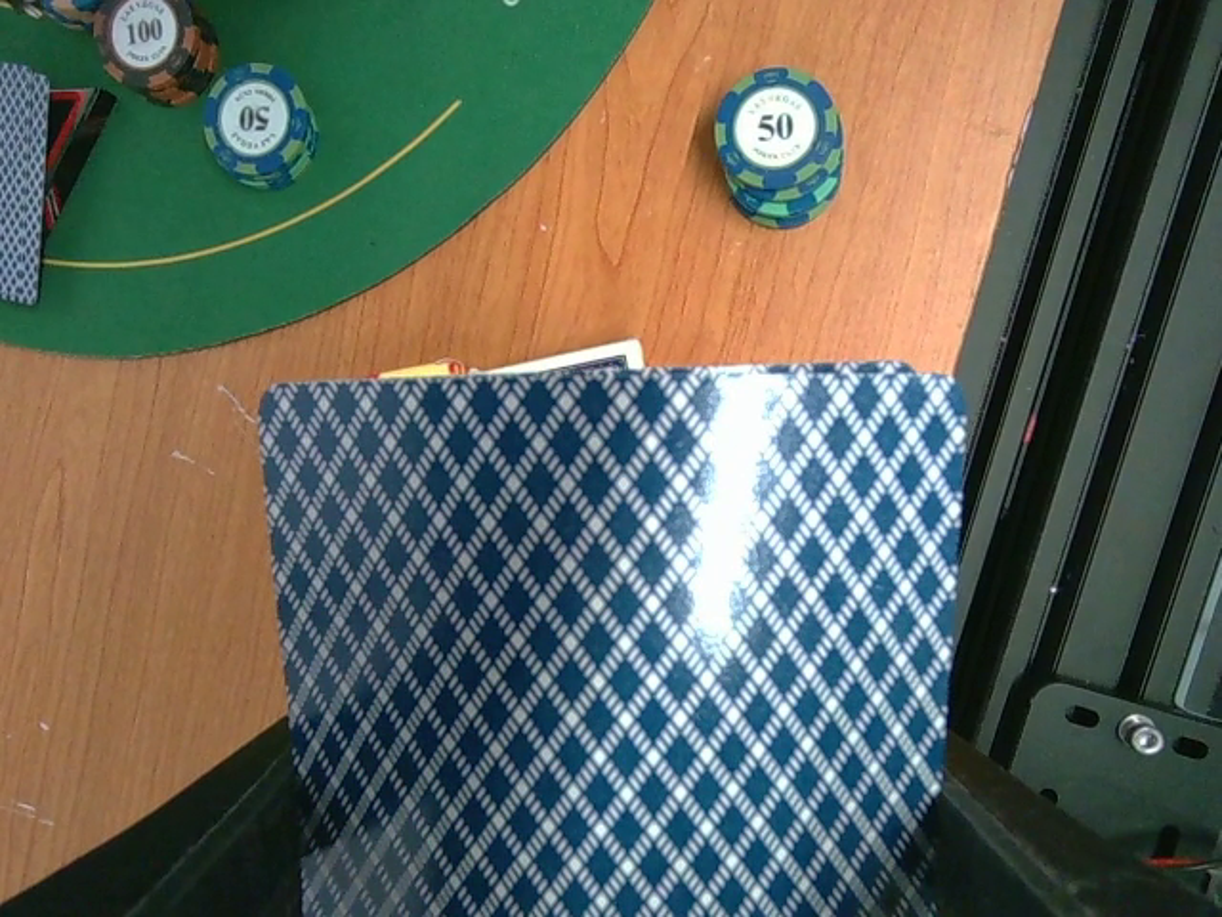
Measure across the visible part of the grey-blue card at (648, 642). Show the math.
True span ≈ 5.9 cm
Edge pixels: (284, 649), (949, 638)
Apparent span = √((949 − 284)² + (649 − 638)²) = 665 px
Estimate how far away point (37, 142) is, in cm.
27.9
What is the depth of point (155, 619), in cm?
29.8
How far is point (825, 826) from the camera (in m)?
0.063
